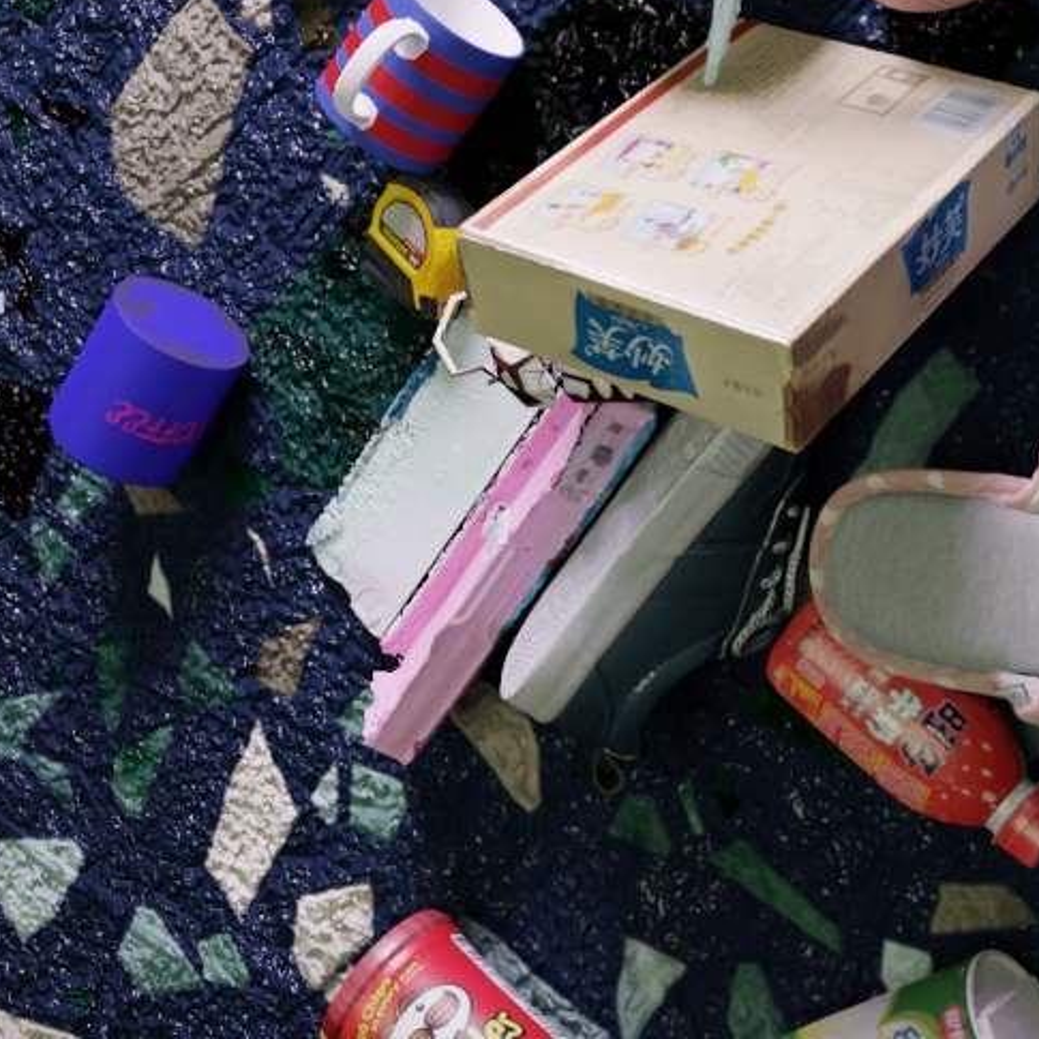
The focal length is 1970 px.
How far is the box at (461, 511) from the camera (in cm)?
96.9
